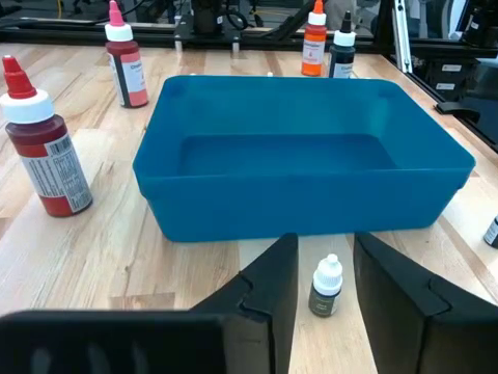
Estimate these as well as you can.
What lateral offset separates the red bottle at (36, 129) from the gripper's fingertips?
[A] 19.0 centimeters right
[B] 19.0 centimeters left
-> B
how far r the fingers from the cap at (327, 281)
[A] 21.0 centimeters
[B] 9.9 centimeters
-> B
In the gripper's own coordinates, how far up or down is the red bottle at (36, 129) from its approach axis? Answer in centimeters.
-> 1.7 centimeters up.
